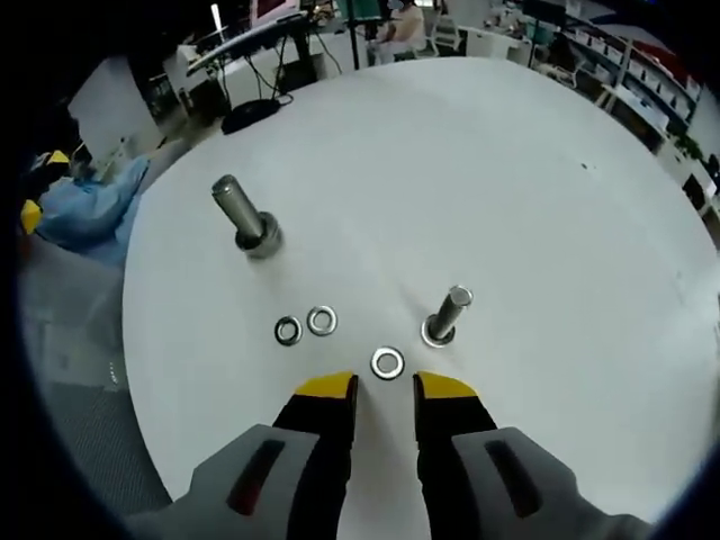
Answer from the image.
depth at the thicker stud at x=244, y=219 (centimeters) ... 14.0
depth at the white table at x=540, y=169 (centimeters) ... 19.4
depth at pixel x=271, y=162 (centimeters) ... 23.2
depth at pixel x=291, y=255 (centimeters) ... 16.7
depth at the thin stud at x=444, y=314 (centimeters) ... 9.3
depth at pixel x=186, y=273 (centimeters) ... 17.1
